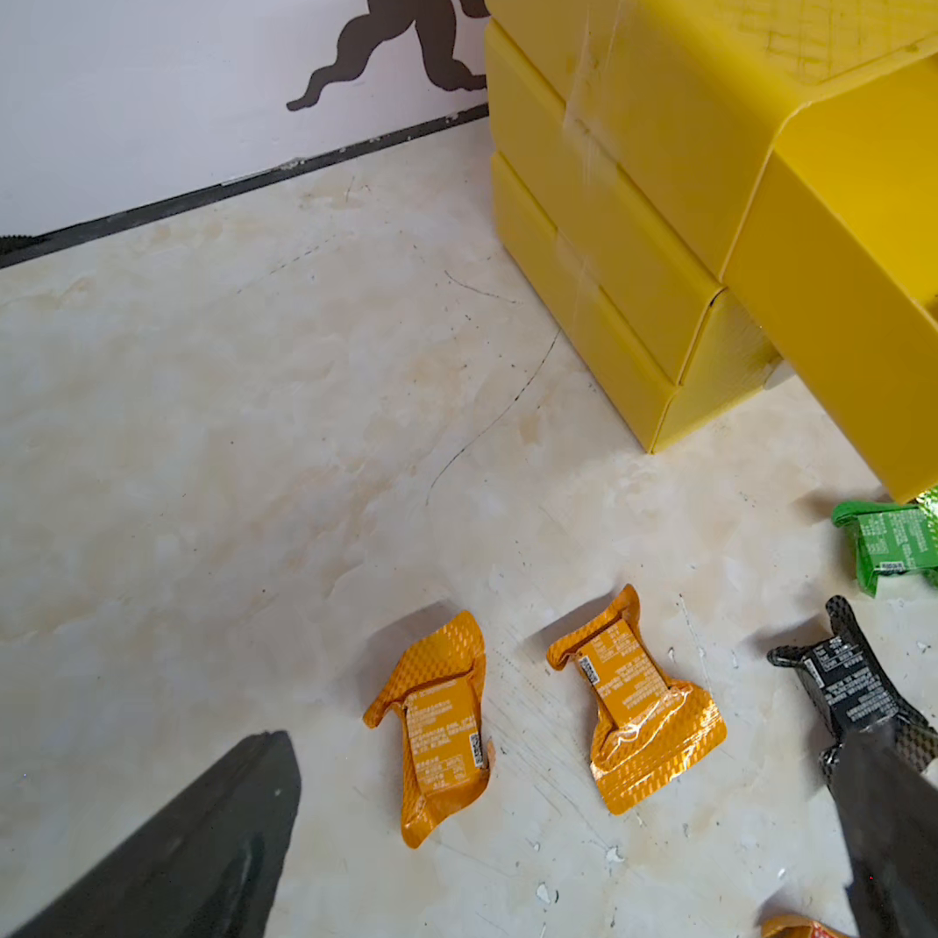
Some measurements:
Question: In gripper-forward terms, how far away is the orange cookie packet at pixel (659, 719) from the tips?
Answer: The forward offset of the orange cookie packet at pixel (659, 719) from the gripper's fingertips along the approach axis is 0.142 metres.

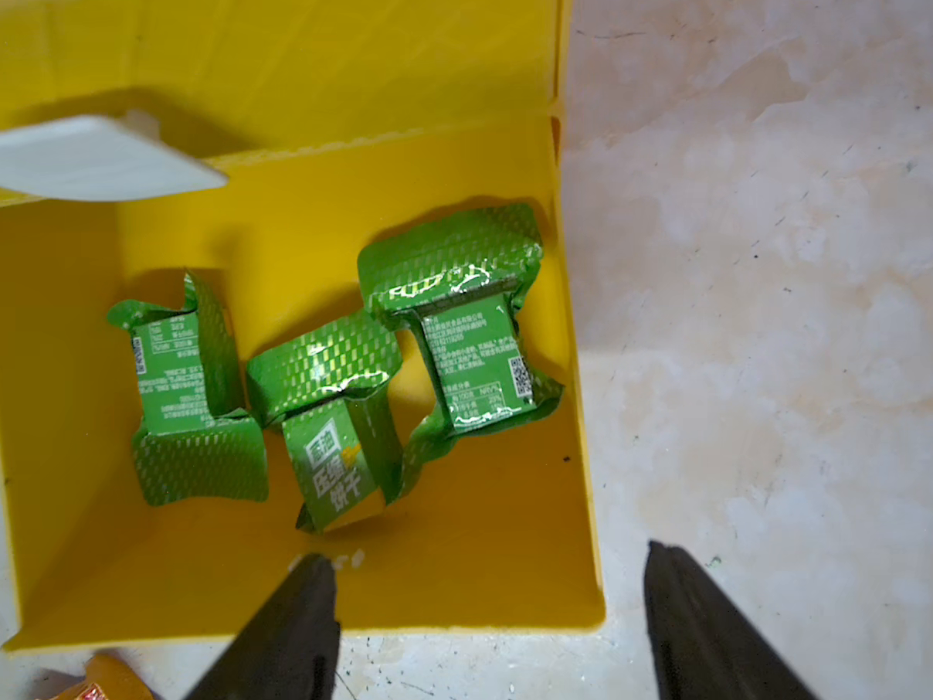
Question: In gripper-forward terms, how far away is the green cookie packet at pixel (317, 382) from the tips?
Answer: The forward offset of the green cookie packet at pixel (317, 382) from the gripper's fingertips along the approach axis is 0.095 metres.

